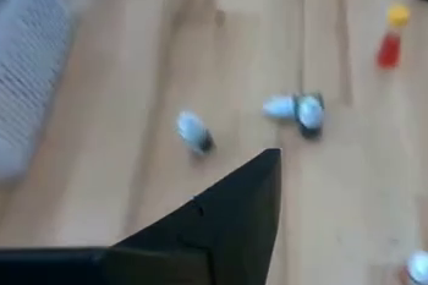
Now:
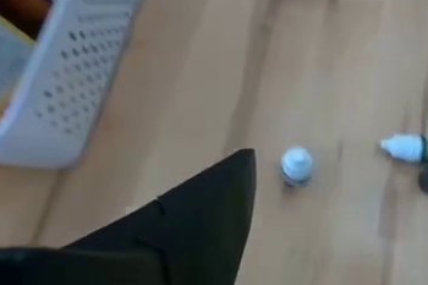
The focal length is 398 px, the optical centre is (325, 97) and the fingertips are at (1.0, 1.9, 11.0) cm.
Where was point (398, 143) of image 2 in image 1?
[276, 106]
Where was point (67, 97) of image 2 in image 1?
[7, 115]
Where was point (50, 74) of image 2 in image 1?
out of view
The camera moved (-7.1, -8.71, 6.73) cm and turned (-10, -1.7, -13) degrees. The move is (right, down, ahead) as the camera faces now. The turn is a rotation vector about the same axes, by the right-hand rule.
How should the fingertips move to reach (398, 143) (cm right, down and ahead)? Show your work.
Match in image 1: (276, 106)
Lens distortion: small
With the camera's turn undone = (276, 106) rotated by (10, 1.7, 13) degrees = (294, 27)
Parallax in y = 27 - 143 = -116 px
Pixels from centre = 27 - 97 = -70 px
Depth = (focal length · move down - pixels from centre · move ahead) / parallax = (398 · (-8.71) - (-70) · 6.73) / (-116) = (-3466.58 - (-471.1)) / (-116) = -2995.48 / (-116) = 25.8 cm
Right of the camera = (x - centre x) · depth / focal length = (398 - 325) · 25.8 / 398 = 4.7 cm
Down from the camera = (y - centre y) · depth / focal length = (143 - 97) · 25.8 / 398 = 3.0 cm
From the fingertips = (right, down, depth) - fingertips = (4.7, 3.0, 25.8) - (1.0, 1.9, 11.0) = (3.7, 1.1, 14.8) cm
Between the fingers? no
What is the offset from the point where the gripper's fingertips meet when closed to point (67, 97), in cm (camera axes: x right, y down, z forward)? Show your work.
Match in image 1: (7, 115)
Lens distortion: small
With the camera's turn undone = (7, 115) rotated by (10, 1.7, 13) degrees = (31, -25)
Parallax in y = -25 - 97 = -122 px
Pixels from centre = -25 - 97 = -122 px
Depth = (focal length · move down - pixels from centre · move ahead) / parallax = (398 · (-8.71) - (-122) · 6.73) / (-122) = (-3466.58 - (-821.06)) / (-122) = -2645.52 / (-122) = 21.7 cm
Right of the camera = (x - centre x) · depth / focal length = (67 - 325) · 21.7 / 398 = -14.1 cm
Down from the camera = (y - centre y) · depth / focal length = (97 - 97) · 21.7 / 398 = 0.0 cm
From the fingertips = (right, down, depth) - fingertips = (-14.1, 0.0, 21.7) - (1.0, 1.9, 11.0) = (-15.1, -1.9, 10.7) cm
Between the fingers? no
